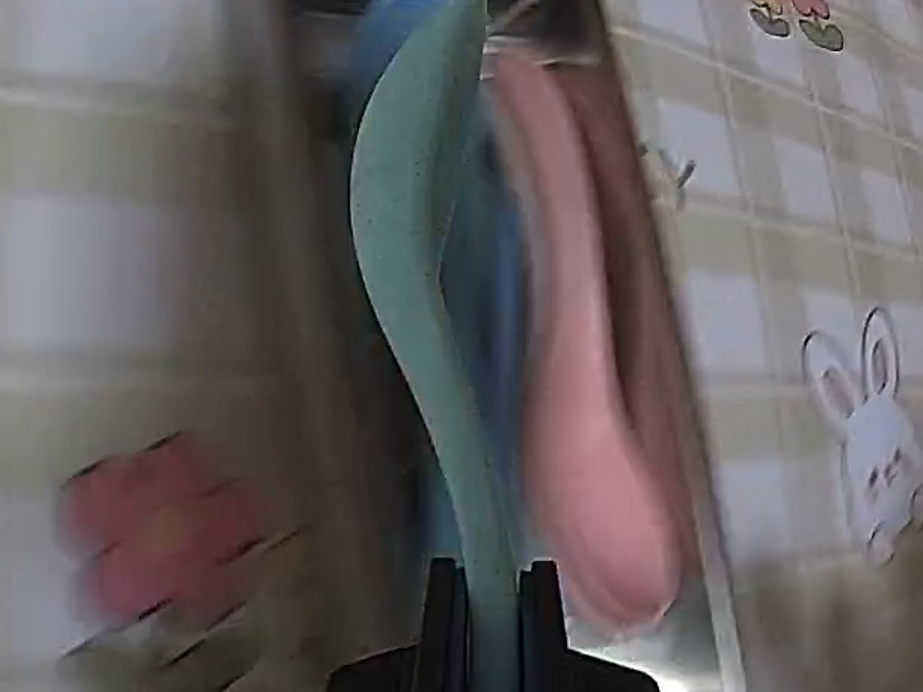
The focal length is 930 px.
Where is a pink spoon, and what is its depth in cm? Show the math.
Position in the image: (599, 504)
Opposite edges: (491, 64), (629, 631)
Apparent size = sqrt((629 - 491)**2 + (631 - 64)**2) = 584 px
Real size ~ 14.3 cm
Distance from the camera = focal length * real size / apparent size = 930 * 14.3 / 584 = 22.8 cm
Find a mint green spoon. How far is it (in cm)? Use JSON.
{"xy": [415, 122], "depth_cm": 12.9}
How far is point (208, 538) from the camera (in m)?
0.183
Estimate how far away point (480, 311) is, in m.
0.214
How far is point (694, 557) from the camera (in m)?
0.214
